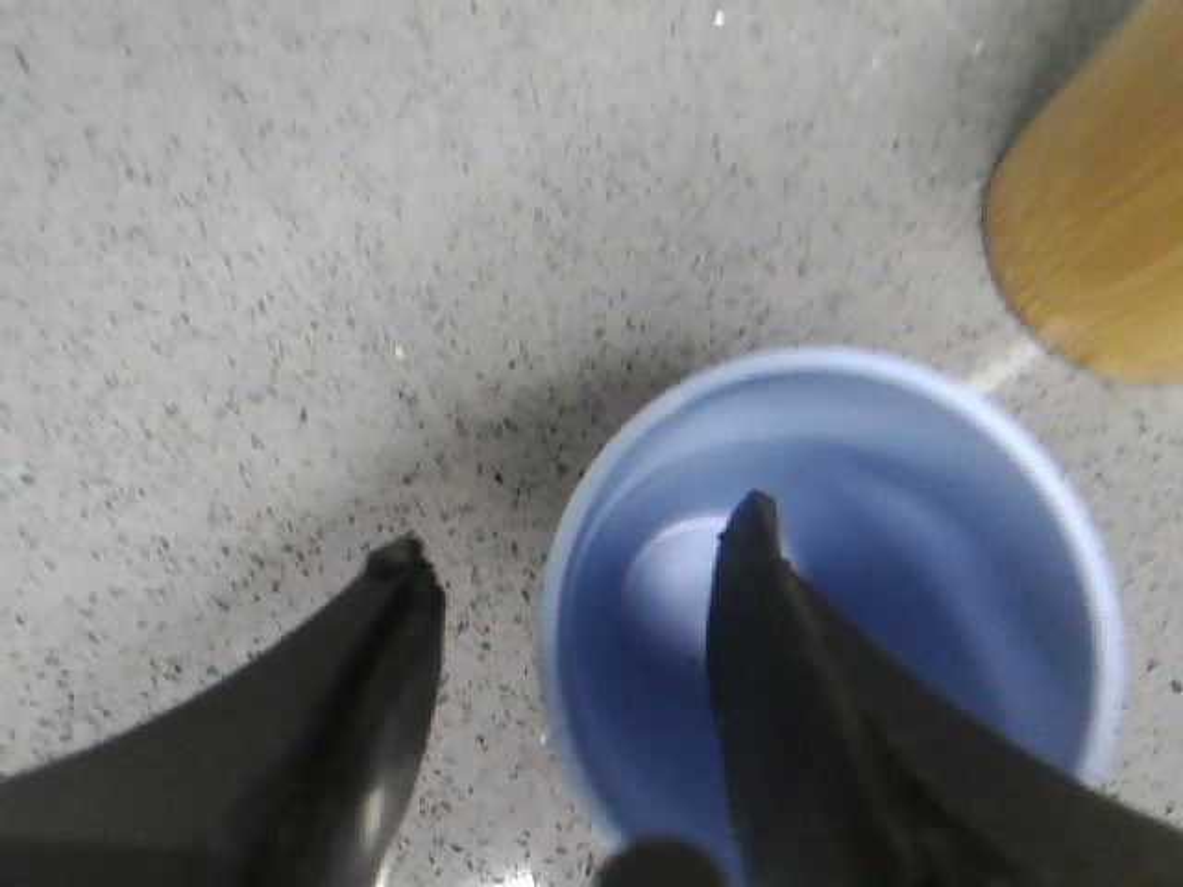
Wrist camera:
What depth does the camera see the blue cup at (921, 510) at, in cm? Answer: 14.9 centimeters.
